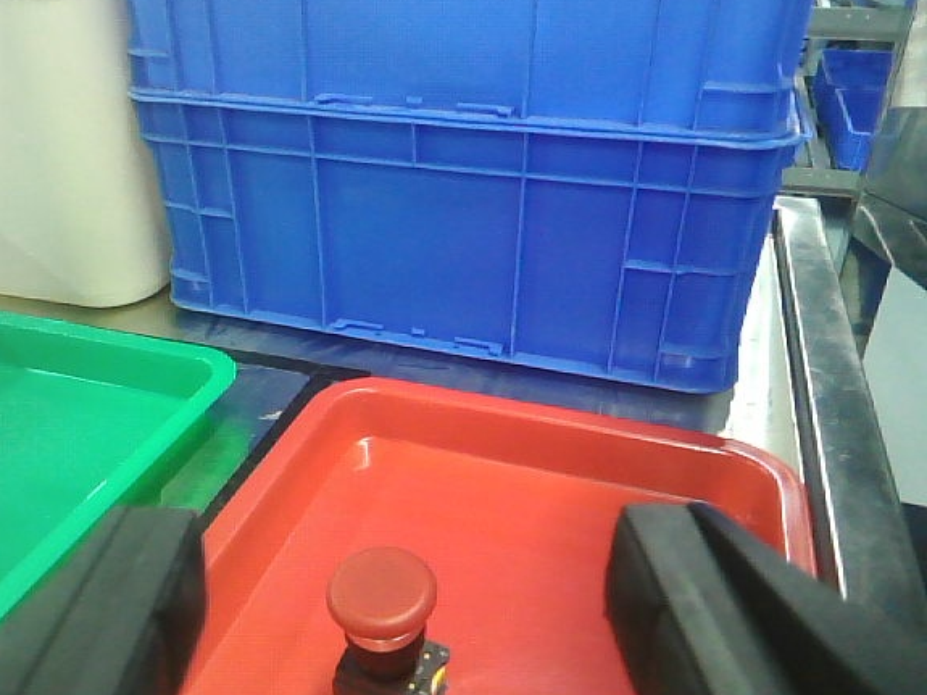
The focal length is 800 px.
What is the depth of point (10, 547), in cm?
39.7
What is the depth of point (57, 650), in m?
0.080
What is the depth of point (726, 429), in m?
0.473
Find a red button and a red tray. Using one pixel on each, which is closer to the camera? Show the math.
Red button: pixel (381, 594), depth ≈ 27.1 cm
Red tray: pixel (505, 492), depth ≈ 42.7 cm
Depths: 27.1 < 42.7
Answer: red button
